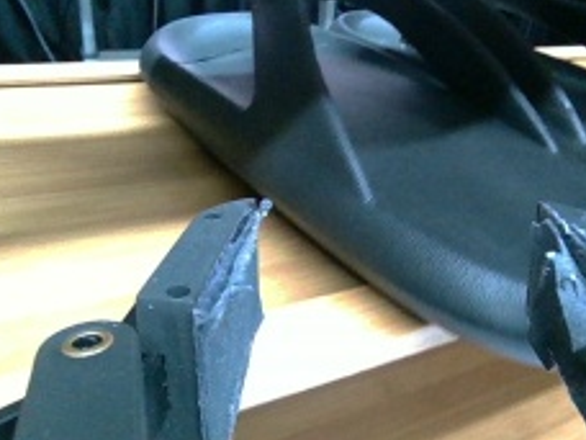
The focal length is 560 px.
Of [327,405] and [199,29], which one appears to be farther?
[327,405]

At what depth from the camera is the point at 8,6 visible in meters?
1.782

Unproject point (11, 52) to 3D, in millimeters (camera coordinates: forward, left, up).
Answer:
(1854, 885, 530)

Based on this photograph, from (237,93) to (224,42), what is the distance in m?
0.091

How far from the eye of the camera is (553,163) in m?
0.187

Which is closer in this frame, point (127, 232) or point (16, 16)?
point (127, 232)

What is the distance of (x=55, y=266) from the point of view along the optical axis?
0.166 m

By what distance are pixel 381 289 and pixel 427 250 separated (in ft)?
0.071

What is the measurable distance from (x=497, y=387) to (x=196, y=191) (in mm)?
268

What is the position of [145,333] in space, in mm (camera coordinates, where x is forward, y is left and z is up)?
(75, 19, -15)

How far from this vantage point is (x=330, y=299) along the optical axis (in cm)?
15.4

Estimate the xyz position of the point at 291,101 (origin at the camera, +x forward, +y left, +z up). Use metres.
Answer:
(0.186, 0.000, 0.039)

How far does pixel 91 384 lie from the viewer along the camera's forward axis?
0.210 feet

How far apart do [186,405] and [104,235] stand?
115mm

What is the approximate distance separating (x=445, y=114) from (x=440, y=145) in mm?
29

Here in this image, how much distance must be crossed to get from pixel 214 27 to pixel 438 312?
0.744 feet

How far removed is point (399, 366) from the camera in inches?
14.97

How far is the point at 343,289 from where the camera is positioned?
16.0cm

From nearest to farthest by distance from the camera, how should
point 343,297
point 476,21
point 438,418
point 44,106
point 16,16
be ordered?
point 343,297
point 476,21
point 44,106
point 438,418
point 16,16

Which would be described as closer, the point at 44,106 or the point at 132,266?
the point at 132,266

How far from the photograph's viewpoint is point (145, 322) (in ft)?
0.246

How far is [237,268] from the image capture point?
0.286 feet

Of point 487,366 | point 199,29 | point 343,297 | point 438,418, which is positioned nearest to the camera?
point 343,297
